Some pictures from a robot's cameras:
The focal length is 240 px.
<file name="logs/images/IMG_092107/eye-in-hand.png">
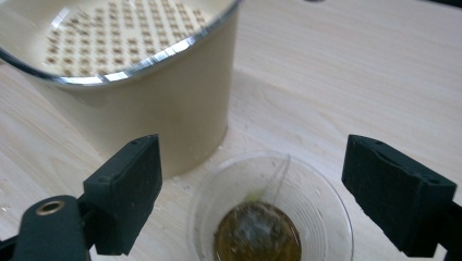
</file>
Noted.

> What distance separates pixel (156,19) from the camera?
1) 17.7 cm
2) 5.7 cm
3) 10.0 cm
1
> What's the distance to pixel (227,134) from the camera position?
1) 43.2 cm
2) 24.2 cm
2
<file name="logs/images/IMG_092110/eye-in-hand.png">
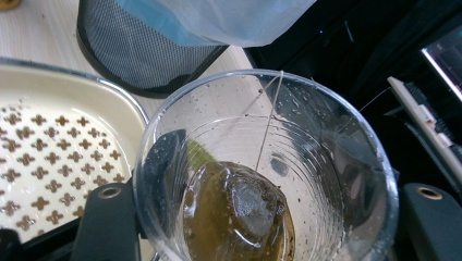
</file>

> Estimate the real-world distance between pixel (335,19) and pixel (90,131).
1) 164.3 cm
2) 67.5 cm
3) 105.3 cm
1
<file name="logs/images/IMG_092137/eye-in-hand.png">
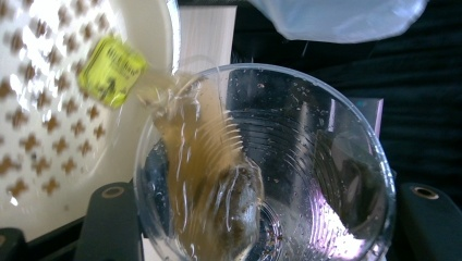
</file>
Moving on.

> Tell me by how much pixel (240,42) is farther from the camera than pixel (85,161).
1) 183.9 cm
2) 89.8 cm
1
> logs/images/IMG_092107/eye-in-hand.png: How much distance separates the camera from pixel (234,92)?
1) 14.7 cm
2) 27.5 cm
2
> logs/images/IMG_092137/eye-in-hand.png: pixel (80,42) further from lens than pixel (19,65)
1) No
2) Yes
2
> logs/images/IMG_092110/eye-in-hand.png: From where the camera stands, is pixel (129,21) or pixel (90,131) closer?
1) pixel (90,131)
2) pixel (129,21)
1
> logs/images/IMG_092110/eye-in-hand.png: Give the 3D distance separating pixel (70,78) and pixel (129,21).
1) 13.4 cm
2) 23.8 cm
1
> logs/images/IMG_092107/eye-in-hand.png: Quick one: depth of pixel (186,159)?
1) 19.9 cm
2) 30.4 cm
1
